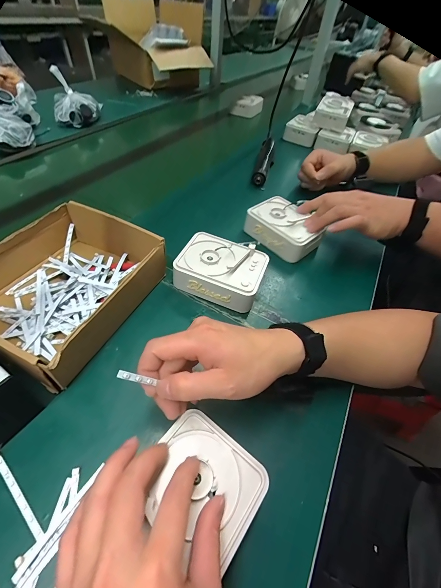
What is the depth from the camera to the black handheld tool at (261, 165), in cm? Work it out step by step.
Edge pixels: (273, 140), (254, 185)
Real size across the line of sight ≈ 12.8 cm
Apparent size = √((273 − 254)² + (185 − 140)²) = 49 px
Focal length ≈ 270 px
Distance from the camera = focal length × real size / apparent size = 270 × 12.8 / 49 = 70.5 cm
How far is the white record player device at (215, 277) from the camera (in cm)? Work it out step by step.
Edge pixels: (177, 255), (259, 287)
Real size across the line of sight ≈ 13.4 cm
Apparent size = √((259 − 177)² + (287 − 255)²) = 88 px
Distance from the camera = focal length × real size / apparent size = 270 × 13.4 / 88 = 41.1 cm
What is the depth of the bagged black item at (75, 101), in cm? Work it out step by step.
Edge pixels: (49, 69), (100, 113)
Real size across the line of sight ≈ 19.9 cm
Apparent size = √((100 − 49)² + (113 − 69)²) = 67 px
Distance from the camera = focal length × real size / apparent size = 270 × 19.9 / 67 = 80.2 cm
